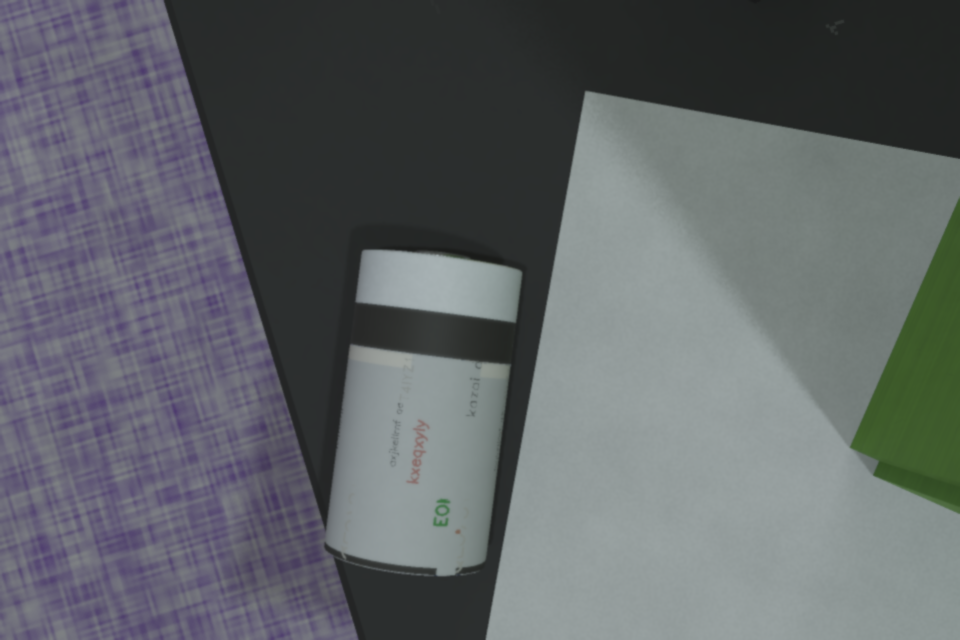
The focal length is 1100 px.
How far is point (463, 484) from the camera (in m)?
0.212
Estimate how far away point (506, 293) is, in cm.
21.6
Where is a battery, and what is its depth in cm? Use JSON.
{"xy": [422, 412], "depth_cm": 20.9}
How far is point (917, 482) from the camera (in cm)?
21.8
